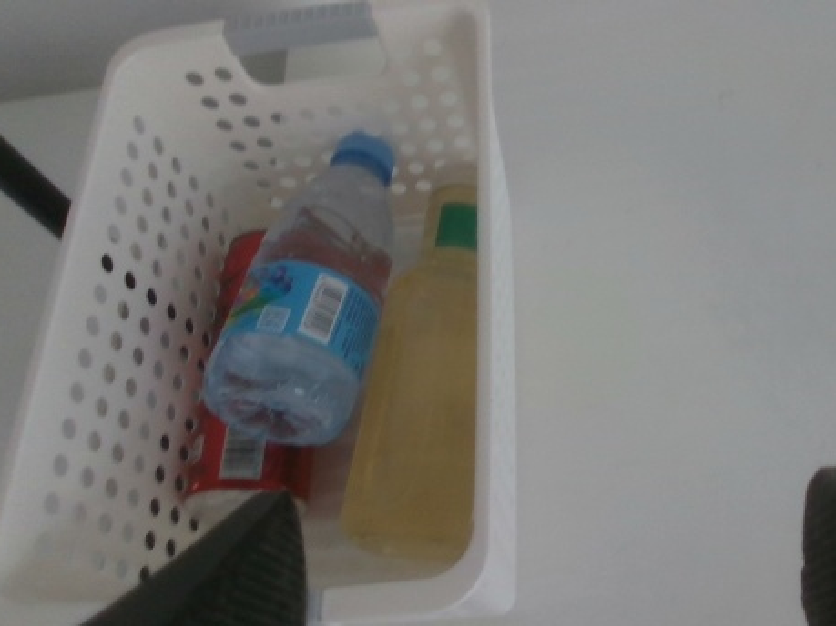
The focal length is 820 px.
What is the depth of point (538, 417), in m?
0.43
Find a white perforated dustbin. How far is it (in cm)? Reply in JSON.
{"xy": [77, 364], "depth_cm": 34.0}
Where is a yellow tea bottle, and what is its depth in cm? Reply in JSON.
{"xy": [414, 428], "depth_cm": 38.2}
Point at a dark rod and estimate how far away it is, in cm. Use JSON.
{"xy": [4, 164], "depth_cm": 36.9}
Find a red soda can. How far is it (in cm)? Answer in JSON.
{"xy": [232, 470], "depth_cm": 38.7}
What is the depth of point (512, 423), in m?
0.41
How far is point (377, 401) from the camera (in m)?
0.39
